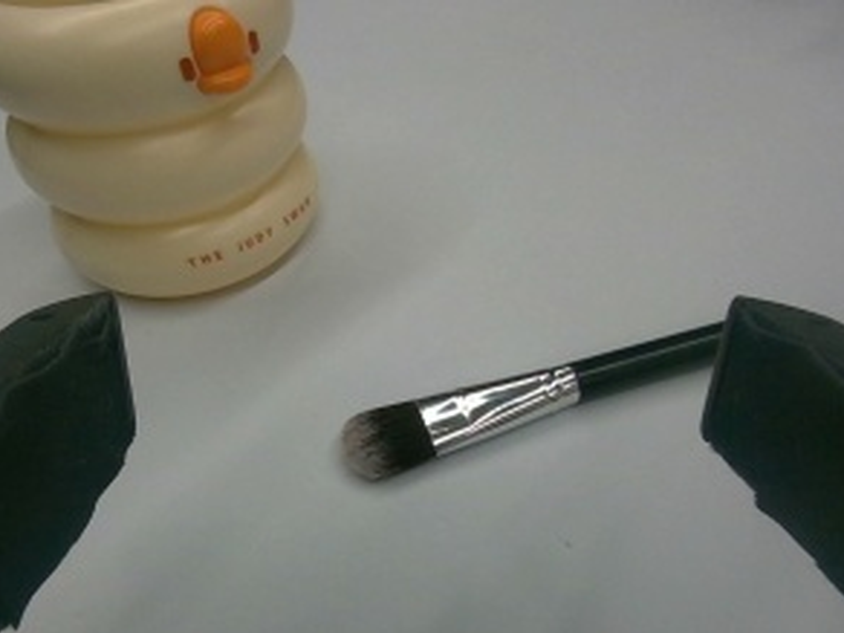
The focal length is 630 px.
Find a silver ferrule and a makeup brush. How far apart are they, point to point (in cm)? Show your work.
Silver ferrule: at (475, 411), depth ≈ 17.7 cm
Makeup brush: at (394, 437), depth ≈ 17.1 cm
Difference across the image ≈ 2.4 cm
Depth difference = 17.7 - 17.1 = 0.6 cm
Straight-line distance = sqrt(difference across the image^2 + depth difference^2) = sqrt(2.4^2 + 0.6^2) = 2.5 cm
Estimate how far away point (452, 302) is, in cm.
22.1
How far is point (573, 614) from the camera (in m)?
0.14
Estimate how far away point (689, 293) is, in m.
0.22
